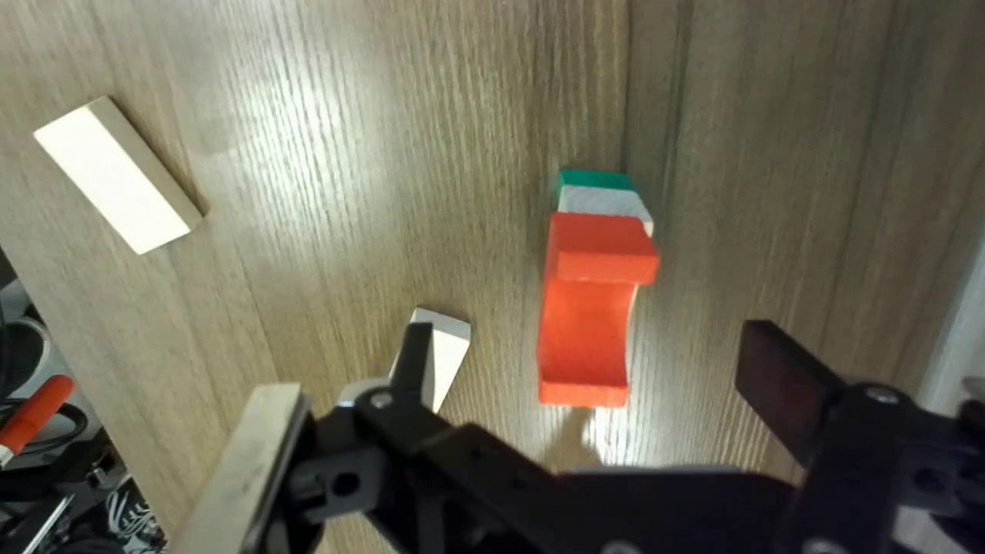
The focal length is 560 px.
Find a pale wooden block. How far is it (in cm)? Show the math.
Position in the image: (90, 141)
Edges: (89, 200), (150, 150)
Apparent size = sqrt((150 - 89)^2 + (200 - 150)^2) = 79 px
Real size ≈ 3.2 cm
Depth = focal length * real size / apparent size = 560 * 3.2 / 79 = 22.7 cm
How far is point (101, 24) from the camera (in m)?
0.21
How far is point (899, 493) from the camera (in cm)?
8.0
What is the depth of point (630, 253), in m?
0.16
